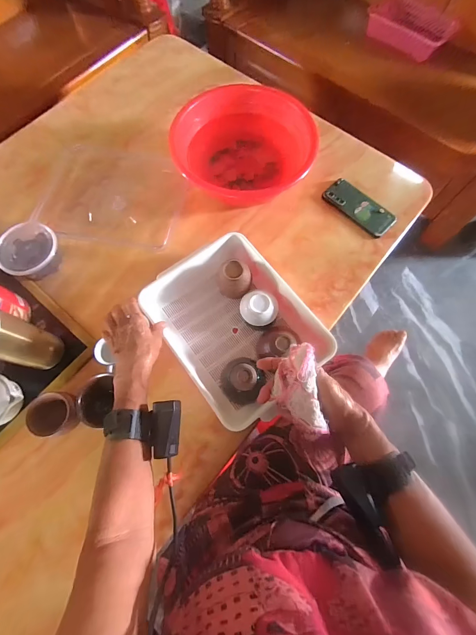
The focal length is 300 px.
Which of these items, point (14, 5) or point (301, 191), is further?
point (14, 5)

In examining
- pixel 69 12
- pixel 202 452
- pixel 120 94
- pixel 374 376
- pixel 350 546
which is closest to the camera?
pixel 350 546

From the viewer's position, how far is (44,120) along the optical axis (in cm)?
76.7

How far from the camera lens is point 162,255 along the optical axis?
64.4 centimetres

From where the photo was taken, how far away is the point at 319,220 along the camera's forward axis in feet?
2.267

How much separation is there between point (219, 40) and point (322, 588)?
177.9cm

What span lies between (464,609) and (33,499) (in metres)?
0.577

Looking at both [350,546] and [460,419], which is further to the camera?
[460,419]

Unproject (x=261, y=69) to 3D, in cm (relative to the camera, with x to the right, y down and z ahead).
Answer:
(10.6, -110.0, 133.3)

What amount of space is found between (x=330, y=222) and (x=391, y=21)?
4.544 ft

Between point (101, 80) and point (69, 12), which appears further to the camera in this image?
point (69, 12)

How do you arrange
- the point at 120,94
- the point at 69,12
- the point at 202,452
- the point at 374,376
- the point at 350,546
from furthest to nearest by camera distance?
the point at 69,12 → the point at 120,94 → the point at 202,452 → the point at 374,376 → the point at 350,546

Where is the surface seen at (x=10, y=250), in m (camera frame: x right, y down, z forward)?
(-0.449, -0.134, 0.594)

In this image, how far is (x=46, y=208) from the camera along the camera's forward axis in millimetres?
678

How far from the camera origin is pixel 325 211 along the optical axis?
0.695m

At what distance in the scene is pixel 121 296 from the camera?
2.036 feet

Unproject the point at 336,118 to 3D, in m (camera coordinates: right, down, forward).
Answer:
(0.447, -0.898, 1.354)

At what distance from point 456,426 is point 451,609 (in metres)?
1.203

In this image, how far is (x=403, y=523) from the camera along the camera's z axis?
362 millimetres

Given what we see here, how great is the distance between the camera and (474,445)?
48.33 inches

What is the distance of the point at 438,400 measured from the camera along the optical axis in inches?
48.31

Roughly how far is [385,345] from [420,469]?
2.295ft

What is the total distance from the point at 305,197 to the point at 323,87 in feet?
3.154
